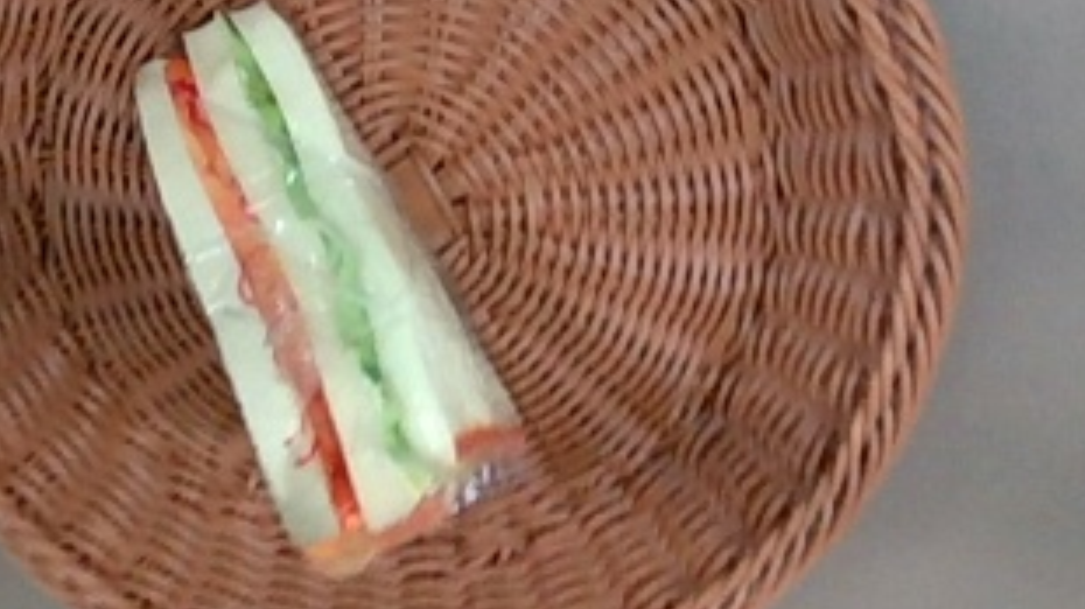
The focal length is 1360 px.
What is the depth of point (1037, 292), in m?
0.400
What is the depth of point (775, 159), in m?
0.383
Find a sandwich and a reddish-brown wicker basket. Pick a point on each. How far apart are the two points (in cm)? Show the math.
Sandwich: at (313, 281), depth ≈ 32.5 cm
Reddish-brown wicker basket: at (778, 15), depth ≈ 35.4 cm
Difference in the image plane ≈ 13.9 cm
Depth difference = 35.4 − 32.5 = 2.9 cm
Straight-line distance = √(difference in the image plane² + depth difference²) = √(13.9² + 2.9²) = 14.2 cm
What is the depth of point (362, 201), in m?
0.336
